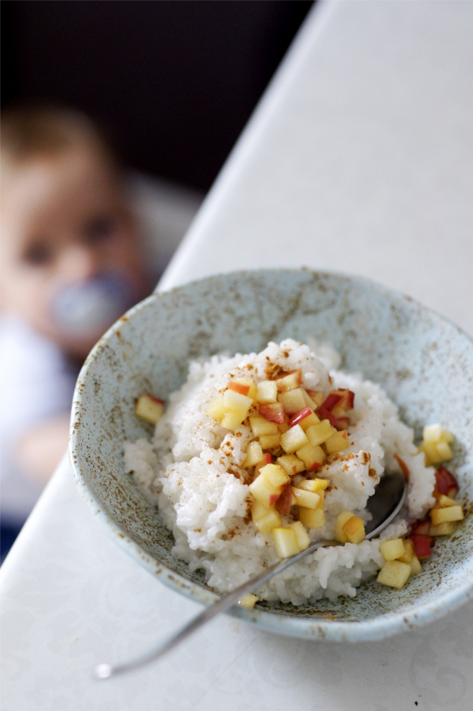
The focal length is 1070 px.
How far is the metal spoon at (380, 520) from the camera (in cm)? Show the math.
Edge pixels: (103, 679), (404, 480)
Physical size parallel to the image plane ≈ 10.6 cm
Size in the image = √((404 − 103)² + (679 − 480)²) = 361 px
Distance from the camera = focal length × physical size / size in the image = 1070 × 10.6 / 361 = 31.4 cm
